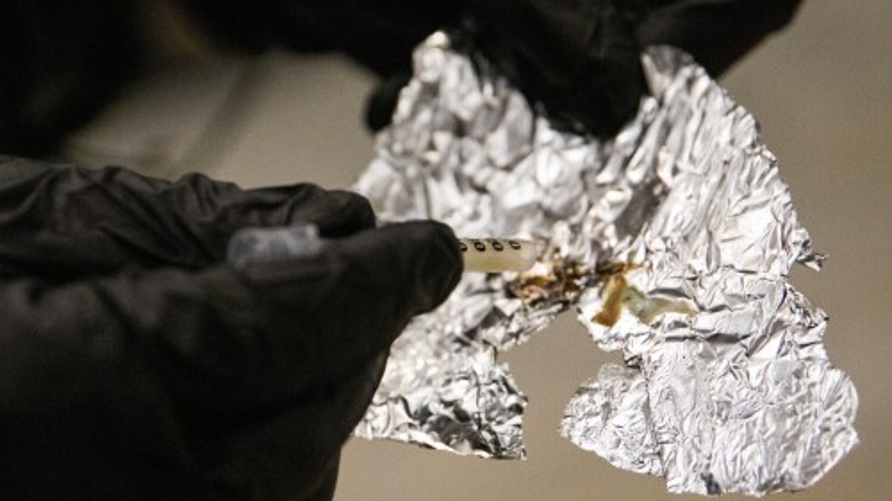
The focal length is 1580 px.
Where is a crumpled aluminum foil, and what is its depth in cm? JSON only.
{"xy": [627, 279], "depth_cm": 36.9}
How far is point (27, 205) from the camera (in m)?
0.292
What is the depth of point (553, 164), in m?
0.395
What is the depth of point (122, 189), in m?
0.299
